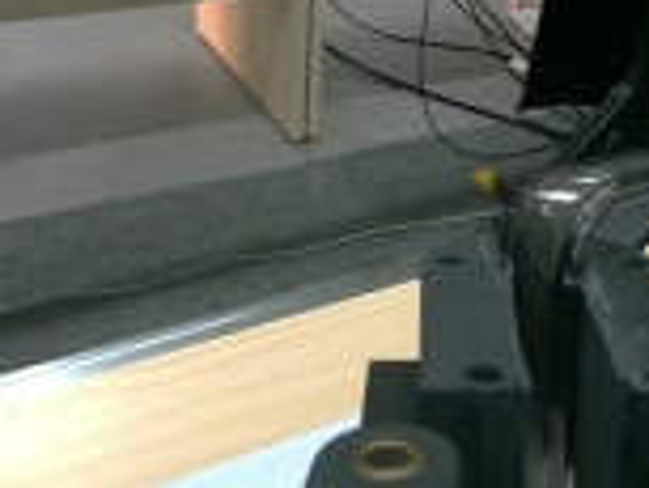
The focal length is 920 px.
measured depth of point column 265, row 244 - 5 feet
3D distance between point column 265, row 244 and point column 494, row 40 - 3 feet
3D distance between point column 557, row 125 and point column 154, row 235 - 3 feet
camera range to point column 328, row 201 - 6 feet
